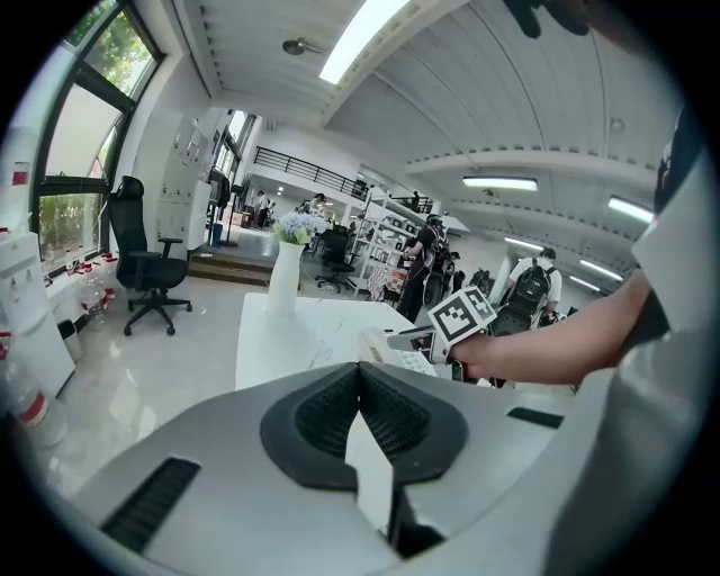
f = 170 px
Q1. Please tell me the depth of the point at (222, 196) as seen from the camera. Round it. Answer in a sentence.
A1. The point at (222, 196) is at a depth of 289 cm.

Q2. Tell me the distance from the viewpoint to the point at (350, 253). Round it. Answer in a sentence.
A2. In camera coordinates, the point at (350, 253) has a depth of 351 cm.

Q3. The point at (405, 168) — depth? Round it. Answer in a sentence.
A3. Relative to the camera, the point at (405, 168) sits at a depth of 322 cm.

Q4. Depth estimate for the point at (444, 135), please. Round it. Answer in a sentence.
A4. The range from the camera to the point at (444, 135) is 185 cm.

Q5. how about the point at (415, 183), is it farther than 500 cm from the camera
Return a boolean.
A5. False

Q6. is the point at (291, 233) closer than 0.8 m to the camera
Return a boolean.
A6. True

